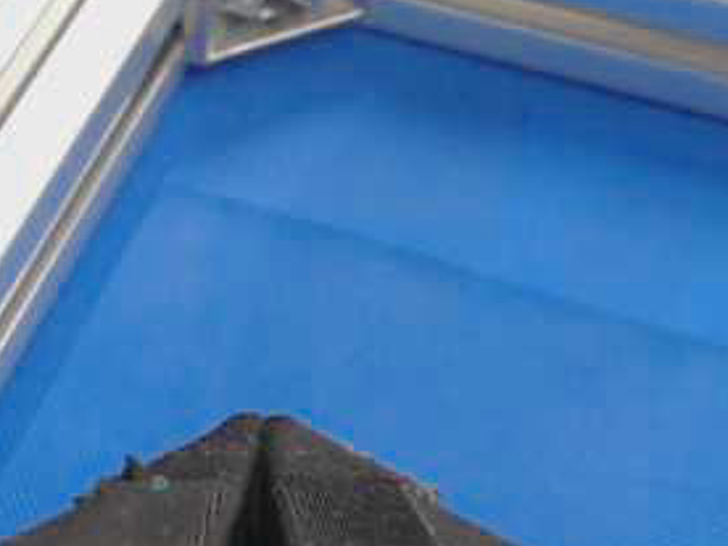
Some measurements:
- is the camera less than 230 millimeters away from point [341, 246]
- No.
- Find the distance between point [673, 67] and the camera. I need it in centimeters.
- 33.5 centimeters.
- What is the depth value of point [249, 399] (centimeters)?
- 28.2 centimeters.
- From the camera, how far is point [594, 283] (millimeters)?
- 308 millimeters.
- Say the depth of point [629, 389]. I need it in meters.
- 0.291 meters.
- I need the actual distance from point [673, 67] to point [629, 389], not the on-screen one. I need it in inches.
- 3.0 inches.
